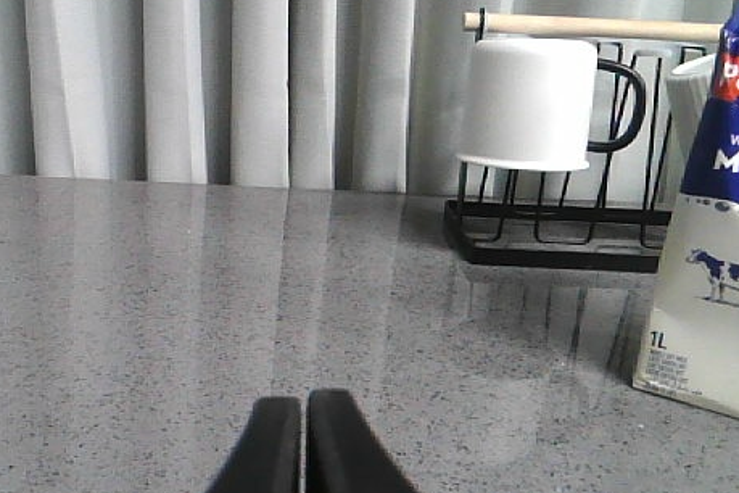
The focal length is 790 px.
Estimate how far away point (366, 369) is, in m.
0.424
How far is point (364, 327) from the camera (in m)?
0.476
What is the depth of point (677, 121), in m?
0.579
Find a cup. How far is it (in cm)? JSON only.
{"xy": [532, 84], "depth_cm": 53.9}
